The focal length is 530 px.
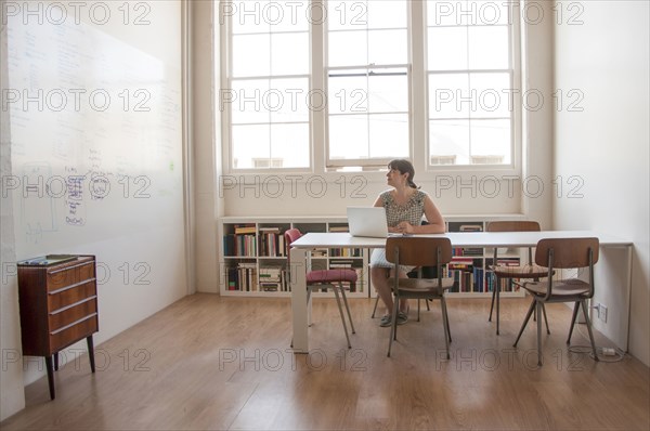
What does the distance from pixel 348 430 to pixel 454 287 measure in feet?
10.8

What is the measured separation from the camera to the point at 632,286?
3834mm

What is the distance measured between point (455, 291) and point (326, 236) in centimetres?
201

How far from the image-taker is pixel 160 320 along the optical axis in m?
4.95

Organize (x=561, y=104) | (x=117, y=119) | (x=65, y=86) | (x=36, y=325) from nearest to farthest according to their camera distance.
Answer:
1. (x=36, y=325)
2. (x=65, y=86)
3. (x=117, y=119)
4. (x=561, y=104)

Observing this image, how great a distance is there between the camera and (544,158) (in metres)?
5.77

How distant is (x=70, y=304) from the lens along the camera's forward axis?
331 centimetres

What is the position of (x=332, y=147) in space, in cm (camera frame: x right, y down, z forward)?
(8, -79, 623)

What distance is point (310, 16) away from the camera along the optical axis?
20.2ft

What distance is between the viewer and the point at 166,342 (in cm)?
427

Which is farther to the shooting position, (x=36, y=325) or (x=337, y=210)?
(x=337, y=210)

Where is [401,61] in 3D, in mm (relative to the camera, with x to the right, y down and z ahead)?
(872, -1763, 6105)

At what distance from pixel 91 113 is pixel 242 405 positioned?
8.40 feet

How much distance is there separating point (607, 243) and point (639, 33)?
1449 mm

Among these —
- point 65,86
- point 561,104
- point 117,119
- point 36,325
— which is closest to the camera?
point 36,325

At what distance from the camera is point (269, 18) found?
20.6ft

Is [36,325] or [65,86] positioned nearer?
[36,325]

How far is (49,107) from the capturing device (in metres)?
3.64

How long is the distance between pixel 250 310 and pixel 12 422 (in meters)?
2.62

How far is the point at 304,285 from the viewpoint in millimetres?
3961

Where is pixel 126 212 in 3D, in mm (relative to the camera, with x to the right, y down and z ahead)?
(-1727, -24, 4645)

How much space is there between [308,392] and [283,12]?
4.58 metres

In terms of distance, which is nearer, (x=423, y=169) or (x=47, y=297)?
(x=47, y=297)
